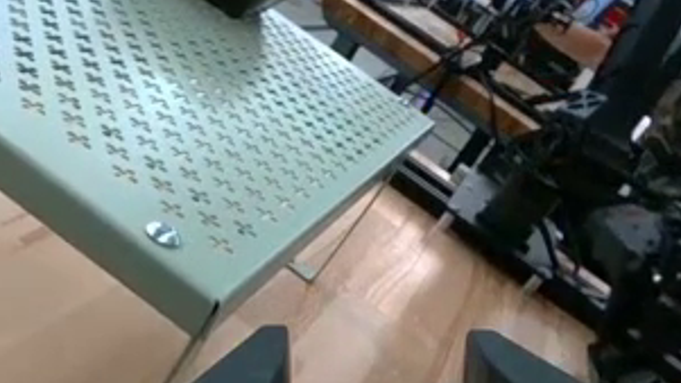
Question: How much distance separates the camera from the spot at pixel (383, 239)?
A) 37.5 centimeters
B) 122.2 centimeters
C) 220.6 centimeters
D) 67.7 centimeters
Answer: D

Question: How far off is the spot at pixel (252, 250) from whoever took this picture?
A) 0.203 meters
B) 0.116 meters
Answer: A

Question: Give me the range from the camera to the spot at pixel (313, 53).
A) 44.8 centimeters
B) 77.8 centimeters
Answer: A

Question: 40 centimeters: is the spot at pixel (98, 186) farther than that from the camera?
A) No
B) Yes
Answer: A

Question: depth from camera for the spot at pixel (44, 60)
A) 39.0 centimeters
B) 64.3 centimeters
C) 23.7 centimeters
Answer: C

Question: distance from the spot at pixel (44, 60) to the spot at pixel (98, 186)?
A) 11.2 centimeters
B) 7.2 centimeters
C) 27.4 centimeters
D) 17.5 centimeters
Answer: B

